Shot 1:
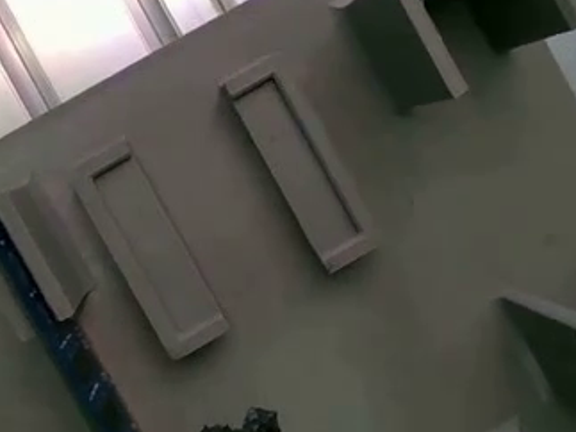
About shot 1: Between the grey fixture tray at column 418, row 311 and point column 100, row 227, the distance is 3.7 in.
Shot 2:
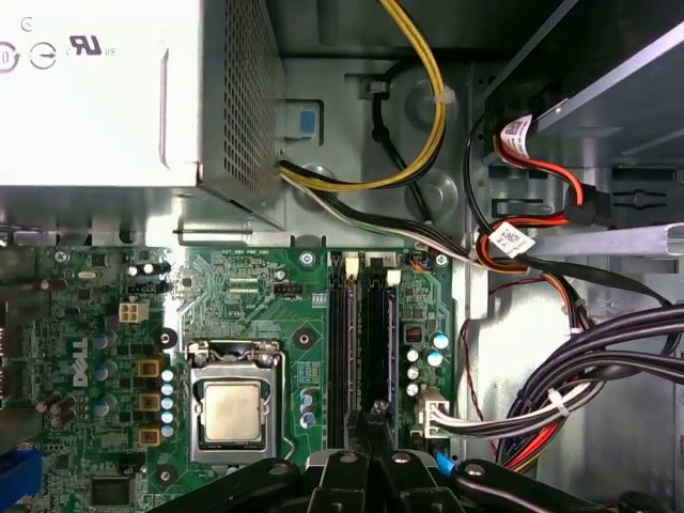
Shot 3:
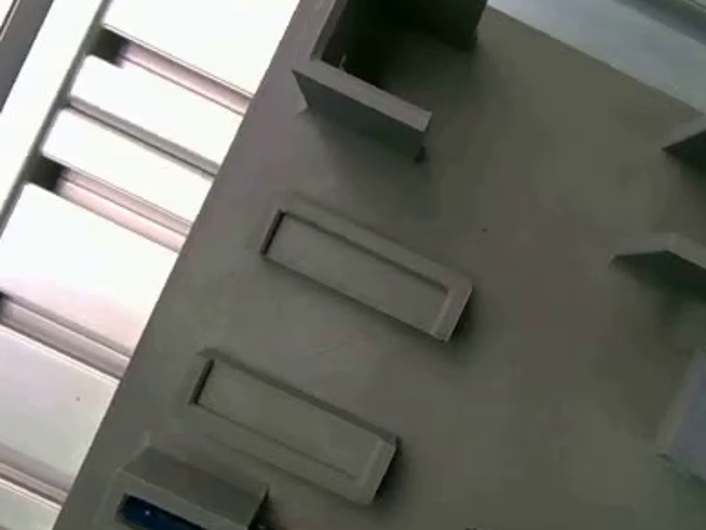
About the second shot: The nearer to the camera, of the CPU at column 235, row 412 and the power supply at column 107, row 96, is the power supply.
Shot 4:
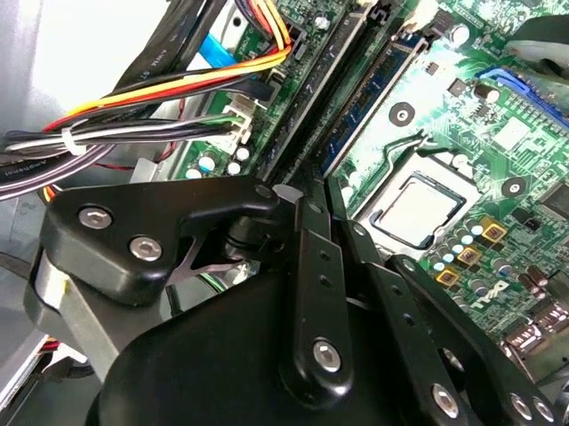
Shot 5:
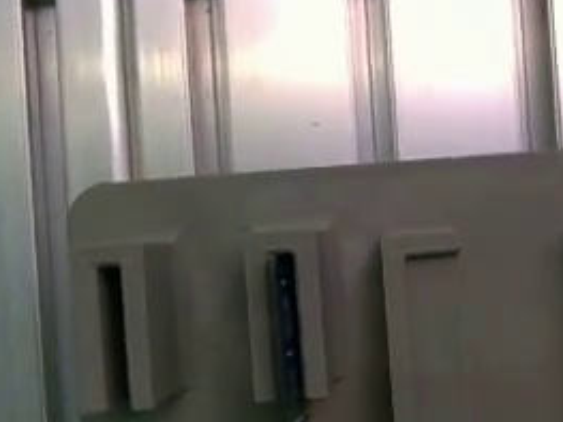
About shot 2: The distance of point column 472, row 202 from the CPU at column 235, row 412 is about 6.3 in.
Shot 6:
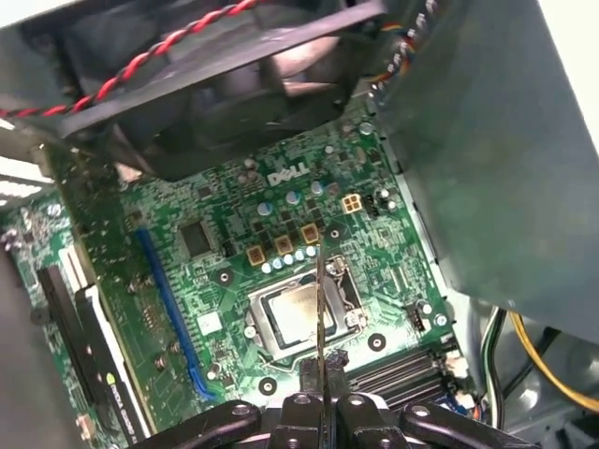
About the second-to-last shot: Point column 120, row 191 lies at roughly 8.0 in from the camera.
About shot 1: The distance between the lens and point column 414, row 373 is 8.4 in.
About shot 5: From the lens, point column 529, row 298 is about 7.6 in away.
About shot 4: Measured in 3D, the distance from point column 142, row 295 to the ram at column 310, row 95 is 3.9 in.
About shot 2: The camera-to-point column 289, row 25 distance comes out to 8.1 in.
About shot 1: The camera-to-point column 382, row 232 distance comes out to 8.1 in.
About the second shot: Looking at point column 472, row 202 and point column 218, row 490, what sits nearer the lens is point column 218, row 490.
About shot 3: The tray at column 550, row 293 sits 7.7 in from the camera.
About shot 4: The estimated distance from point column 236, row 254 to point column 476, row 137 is 5.2 in.
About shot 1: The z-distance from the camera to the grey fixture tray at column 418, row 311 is 8.3 in.
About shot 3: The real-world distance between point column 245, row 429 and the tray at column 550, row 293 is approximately 3.5 in.
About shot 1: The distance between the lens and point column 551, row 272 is 8.5 in.
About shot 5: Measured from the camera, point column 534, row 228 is 7.6 in away.
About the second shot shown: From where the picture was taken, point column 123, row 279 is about 9.0 in away.
